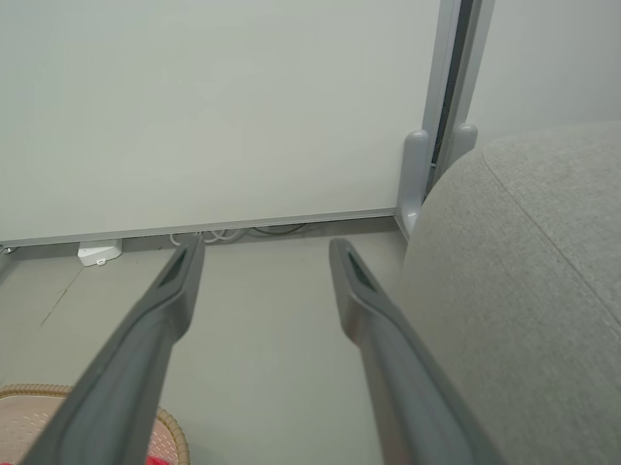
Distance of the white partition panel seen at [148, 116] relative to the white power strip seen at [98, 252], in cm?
37.2 centimetres
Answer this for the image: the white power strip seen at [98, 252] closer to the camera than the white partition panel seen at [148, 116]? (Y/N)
N
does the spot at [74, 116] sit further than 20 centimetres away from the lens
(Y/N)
Y
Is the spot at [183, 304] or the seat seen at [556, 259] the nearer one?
the spot at [183, 304]
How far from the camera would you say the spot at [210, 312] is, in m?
0.580 metres
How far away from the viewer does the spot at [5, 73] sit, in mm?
432 millimetres
